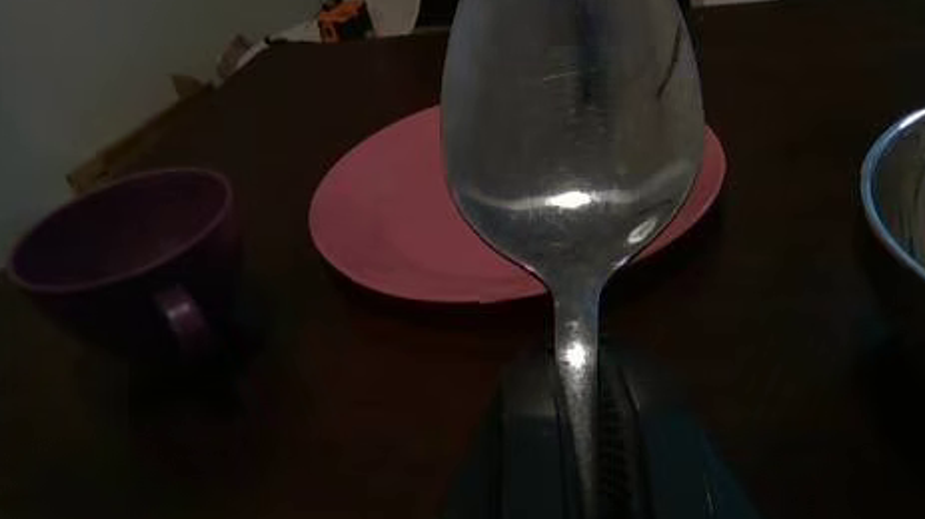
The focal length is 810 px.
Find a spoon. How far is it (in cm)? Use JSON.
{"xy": [574, 124], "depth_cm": 13.2}
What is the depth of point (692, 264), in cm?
34.9
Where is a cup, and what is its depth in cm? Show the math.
Position in the image: (116, 290)
Endpoints: (8, 265), (238, 265)
Size in pixels = 238 - 8 = 230 px
Real size: about 9.1 cm
Distance from the camera = focal length * real size / size in pixels = 810 * 9.1 / 230 = 32.0 cm
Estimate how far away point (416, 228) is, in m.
0.423
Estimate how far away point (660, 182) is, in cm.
13.4
